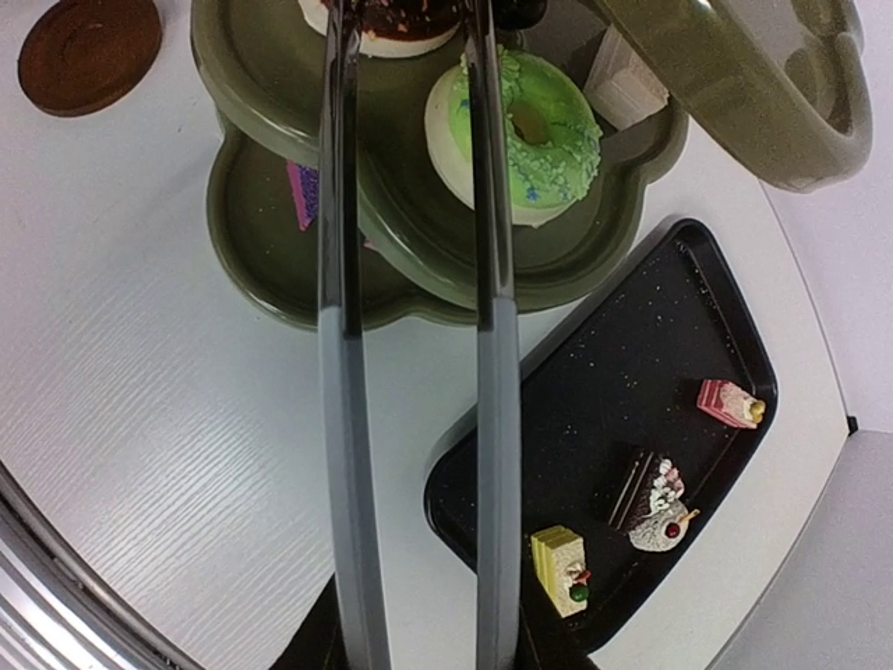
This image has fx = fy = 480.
the black tray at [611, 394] offset left or right of the gripper: 143mm right
gripper advance to level with the black tray: 243mm
